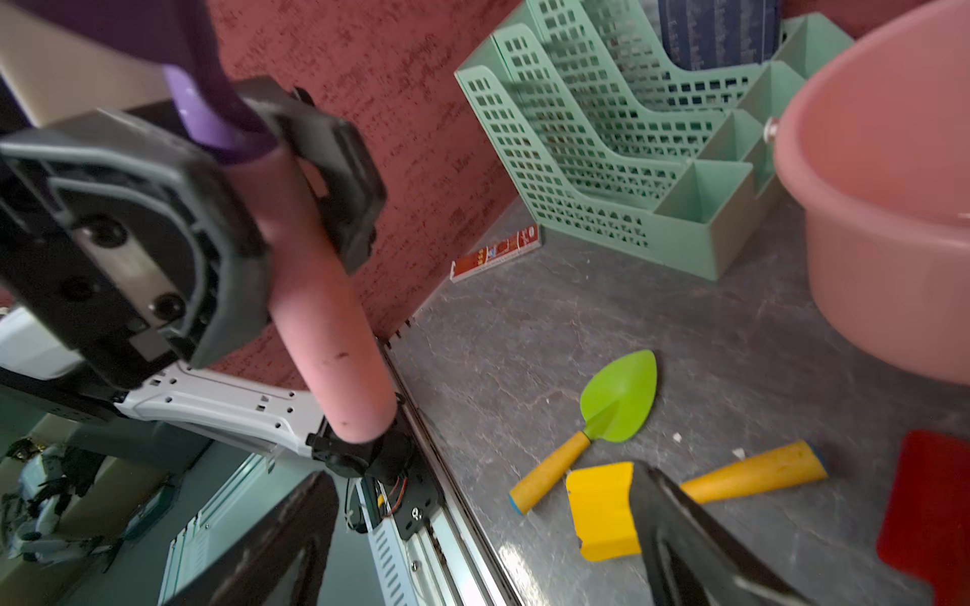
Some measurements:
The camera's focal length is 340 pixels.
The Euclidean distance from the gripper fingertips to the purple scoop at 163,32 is 11 cm.
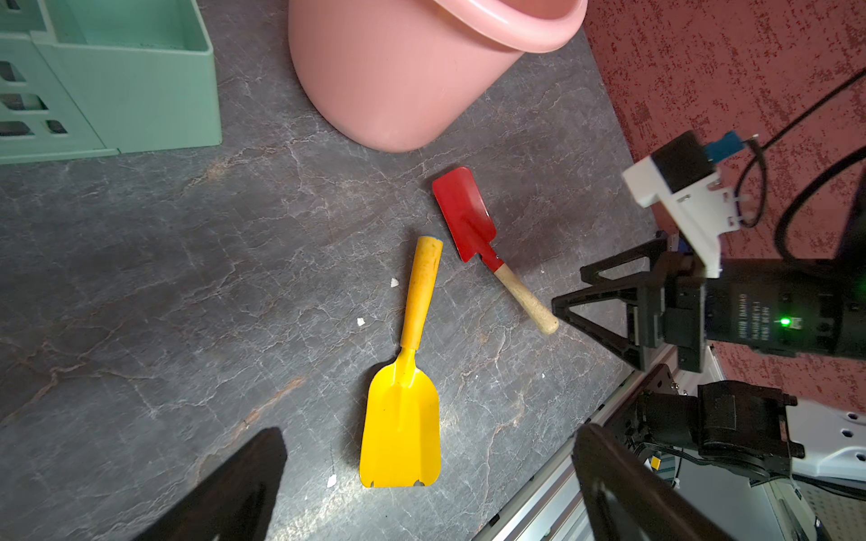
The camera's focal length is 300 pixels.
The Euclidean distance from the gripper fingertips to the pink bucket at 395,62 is 21 cm.
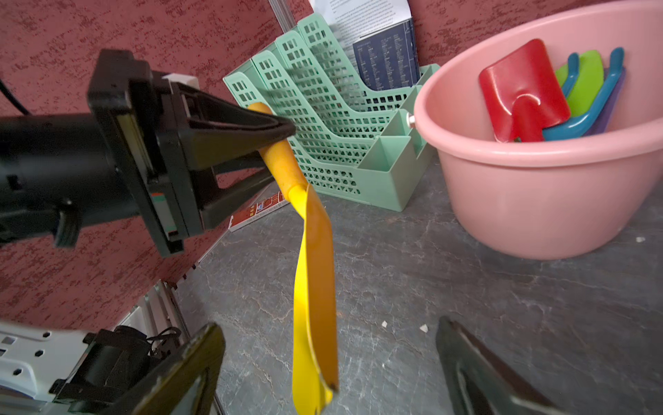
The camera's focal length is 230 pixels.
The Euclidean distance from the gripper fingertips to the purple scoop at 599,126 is 34 cm.
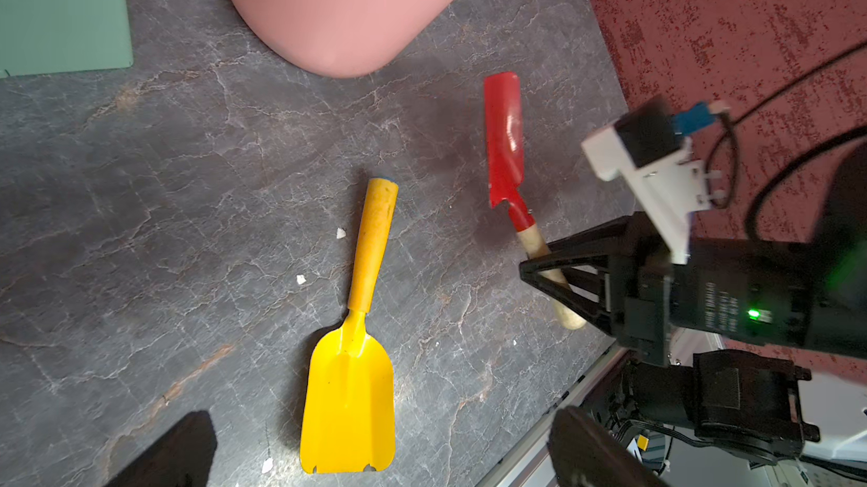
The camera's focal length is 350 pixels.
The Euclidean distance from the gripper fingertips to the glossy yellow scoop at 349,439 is 18 cm.
